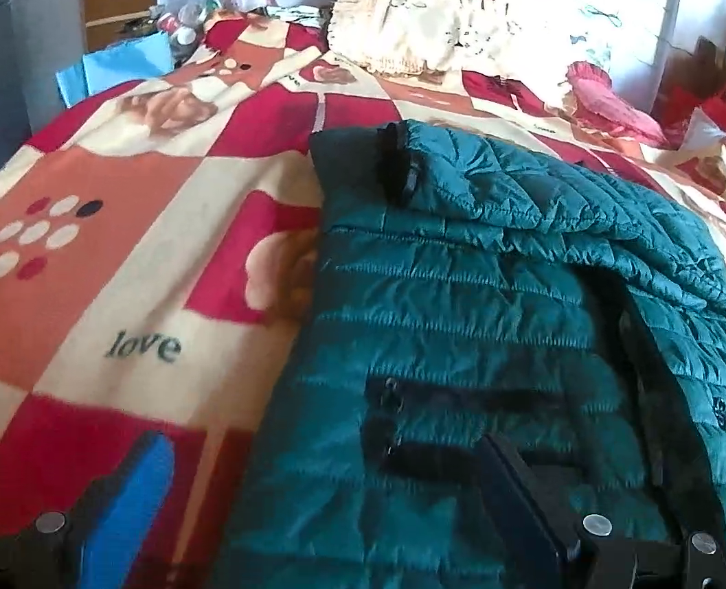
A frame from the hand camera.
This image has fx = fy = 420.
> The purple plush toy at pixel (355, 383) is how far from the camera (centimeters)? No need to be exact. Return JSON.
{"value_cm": null}
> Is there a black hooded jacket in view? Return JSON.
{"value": false}
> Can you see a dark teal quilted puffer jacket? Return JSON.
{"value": true}
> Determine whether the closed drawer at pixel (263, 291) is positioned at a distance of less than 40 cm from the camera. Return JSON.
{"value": null}
